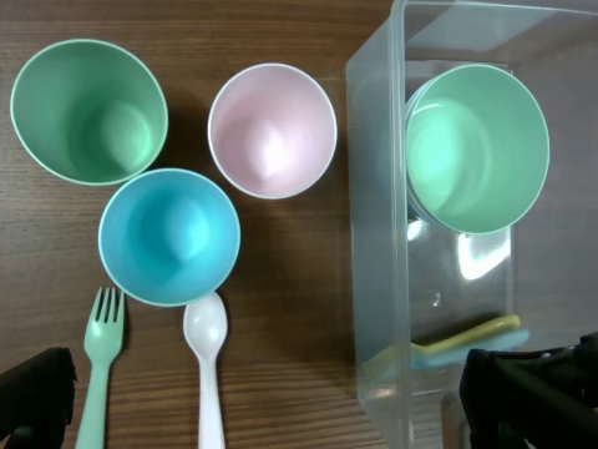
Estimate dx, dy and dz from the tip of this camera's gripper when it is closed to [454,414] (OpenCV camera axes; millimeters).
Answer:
(81, 57, 102)

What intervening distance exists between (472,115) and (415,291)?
6.02 inches

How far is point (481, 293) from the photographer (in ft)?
1.243

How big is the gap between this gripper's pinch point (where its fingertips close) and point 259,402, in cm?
25.5

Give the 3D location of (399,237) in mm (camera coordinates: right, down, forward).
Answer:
(58, 8, 243)

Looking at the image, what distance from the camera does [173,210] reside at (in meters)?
0.289

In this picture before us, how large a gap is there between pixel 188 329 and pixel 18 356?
12.0 centimetres

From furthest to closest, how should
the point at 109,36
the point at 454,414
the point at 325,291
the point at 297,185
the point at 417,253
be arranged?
the point at 417,253 → the point at 325,291 → the point at 109,36 → the point at 297,185 → the point at 454,414

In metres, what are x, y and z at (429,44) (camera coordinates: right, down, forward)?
(0.099, -0.138, 0.317)

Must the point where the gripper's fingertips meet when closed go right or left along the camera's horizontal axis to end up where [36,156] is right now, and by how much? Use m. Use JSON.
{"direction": "left", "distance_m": 0.126}

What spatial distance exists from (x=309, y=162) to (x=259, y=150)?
0.207ft

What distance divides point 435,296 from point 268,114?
21.4cm

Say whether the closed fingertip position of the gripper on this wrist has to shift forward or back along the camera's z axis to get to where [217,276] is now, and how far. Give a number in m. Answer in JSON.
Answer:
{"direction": "forward", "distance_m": 0.136}

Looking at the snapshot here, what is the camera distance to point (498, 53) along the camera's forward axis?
1.126ft

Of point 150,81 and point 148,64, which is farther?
point 148,64

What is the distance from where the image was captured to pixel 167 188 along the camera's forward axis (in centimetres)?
25.6

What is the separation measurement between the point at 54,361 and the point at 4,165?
244mm

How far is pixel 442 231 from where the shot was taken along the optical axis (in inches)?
14.32

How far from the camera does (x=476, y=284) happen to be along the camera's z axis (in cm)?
37.7

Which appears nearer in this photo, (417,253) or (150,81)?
(150,81)

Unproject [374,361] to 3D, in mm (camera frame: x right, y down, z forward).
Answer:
(53, 97, 292)

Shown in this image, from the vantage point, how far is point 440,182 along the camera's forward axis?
342 mm

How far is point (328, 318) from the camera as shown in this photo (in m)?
0.337

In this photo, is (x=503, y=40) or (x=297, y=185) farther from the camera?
(x=503, y=40)

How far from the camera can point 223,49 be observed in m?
0.301

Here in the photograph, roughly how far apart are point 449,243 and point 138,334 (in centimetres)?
27.0

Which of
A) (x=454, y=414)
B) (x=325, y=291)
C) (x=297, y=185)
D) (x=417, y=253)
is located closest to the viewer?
(x=454, y=414)
